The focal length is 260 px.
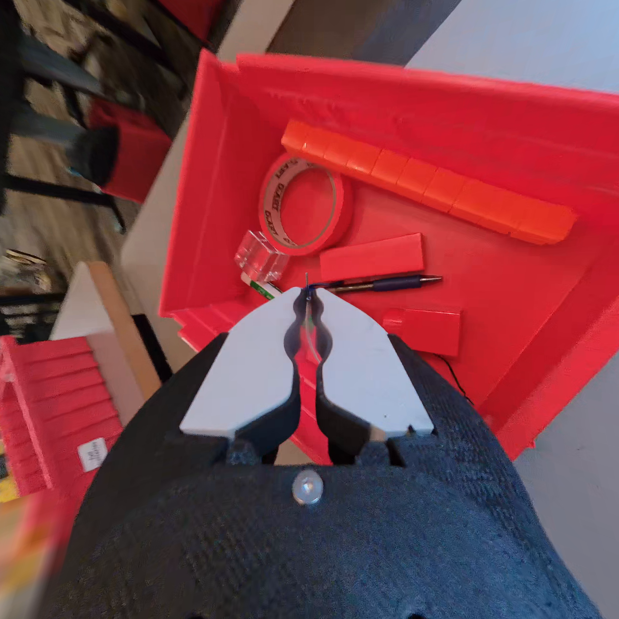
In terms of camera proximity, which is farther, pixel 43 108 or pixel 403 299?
pixel 43 108

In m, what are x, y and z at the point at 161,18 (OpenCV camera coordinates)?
(-0.784, -1.538, 1.371)

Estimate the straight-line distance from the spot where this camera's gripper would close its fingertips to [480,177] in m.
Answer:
0.132

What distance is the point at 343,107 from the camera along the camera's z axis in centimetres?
16.1

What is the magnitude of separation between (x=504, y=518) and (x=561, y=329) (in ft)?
0.527

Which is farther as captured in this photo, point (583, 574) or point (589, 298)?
point (583, 574)

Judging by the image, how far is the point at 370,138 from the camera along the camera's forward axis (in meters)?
0.183

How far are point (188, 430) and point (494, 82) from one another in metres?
0.161

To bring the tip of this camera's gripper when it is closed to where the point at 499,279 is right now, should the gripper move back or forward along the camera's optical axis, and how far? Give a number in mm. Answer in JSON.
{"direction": "forward", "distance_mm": 46}

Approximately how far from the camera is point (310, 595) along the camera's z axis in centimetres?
3.8

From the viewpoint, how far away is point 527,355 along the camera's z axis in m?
0.178

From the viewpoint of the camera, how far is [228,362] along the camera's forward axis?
0.083m

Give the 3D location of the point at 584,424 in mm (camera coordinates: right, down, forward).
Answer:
(187, 78, 177)

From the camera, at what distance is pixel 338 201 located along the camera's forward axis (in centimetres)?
22.0

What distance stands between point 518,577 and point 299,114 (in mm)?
248

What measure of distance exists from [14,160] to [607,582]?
15.886 feet

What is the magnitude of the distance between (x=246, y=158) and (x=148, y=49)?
1.775 meters

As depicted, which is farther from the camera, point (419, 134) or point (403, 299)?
point (403, 299)

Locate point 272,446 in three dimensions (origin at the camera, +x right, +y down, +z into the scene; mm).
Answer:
(-10, 39, 74)

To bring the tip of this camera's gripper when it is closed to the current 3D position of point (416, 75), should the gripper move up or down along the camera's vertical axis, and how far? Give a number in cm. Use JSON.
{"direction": "up", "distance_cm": 9.5}

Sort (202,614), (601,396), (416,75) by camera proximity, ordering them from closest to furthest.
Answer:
1. (202,614)
2. (416,75)
3. (601,396)

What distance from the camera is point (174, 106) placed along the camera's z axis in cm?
141.9

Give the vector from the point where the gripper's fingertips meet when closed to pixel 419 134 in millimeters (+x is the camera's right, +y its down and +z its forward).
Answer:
(65, -93, 8)

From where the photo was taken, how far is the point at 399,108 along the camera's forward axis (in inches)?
5.46

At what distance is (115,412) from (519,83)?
60.4 centimetres

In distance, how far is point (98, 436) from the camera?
1.370 ft

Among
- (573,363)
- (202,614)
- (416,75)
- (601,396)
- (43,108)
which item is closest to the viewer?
(202,614)
